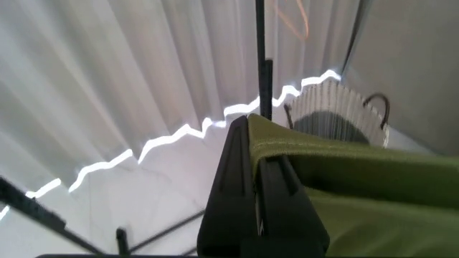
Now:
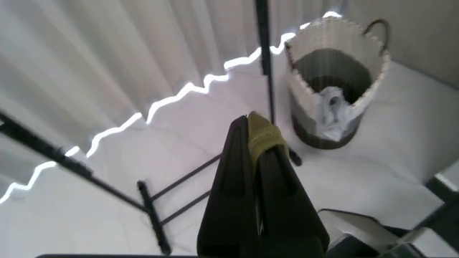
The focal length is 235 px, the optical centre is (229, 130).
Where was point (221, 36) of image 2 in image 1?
[224, 85]
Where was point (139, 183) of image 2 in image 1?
[119, 230]
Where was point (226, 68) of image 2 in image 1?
[226, 114]
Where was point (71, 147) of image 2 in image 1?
[52, 179]
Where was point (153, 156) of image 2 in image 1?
[138, 200]
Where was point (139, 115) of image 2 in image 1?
[131, 152]
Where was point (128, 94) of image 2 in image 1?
[123, 132]
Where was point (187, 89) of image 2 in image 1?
[184, 131]
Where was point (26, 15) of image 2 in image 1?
[34, 50]
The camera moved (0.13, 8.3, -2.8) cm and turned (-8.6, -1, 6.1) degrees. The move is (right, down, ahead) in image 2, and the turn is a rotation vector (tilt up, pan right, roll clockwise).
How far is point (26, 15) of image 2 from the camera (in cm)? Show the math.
Match in image 1: (34, 50)
Lens distortion: too large to triangulate
Estimated depth: about 87.2 cm
